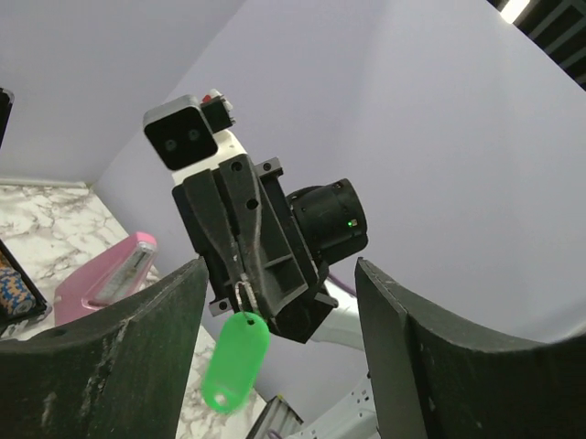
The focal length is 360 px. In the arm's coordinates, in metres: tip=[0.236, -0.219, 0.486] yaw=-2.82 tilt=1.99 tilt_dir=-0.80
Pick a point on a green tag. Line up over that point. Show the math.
Green tag: at (241, 349)
Spot straight below the gripper: (234, 313)
Gap right in the picture ≈ 0.010 m
Gap up in the picture ≈ -0.010 m
Picture right, in the arm's axes = (cos(yaw), sin(yaw)) = (cos(-2.82), sin(-2.82)) = (-0.949, -0.316)
Picture up, in the arm's axes = (-sin(yaw), cos(yaw)) = (0.316, -0.949)
Move = gap right × picture right + gap up × picture up = 0.010 × (-0.949, -0.316) + (-0.010) × (0.316, -0.949) = (-0.013, 0.006) m
Goal = tip + move = (0.236, -0.219) + (-0.013, 0.006) = (0.223, -0.213) m
Length of the move = √((-0.013)² + 0.006²) = 0.014 m
Lined up to begin with (within 0.02 m)? 0.014 < 0.02, so yes
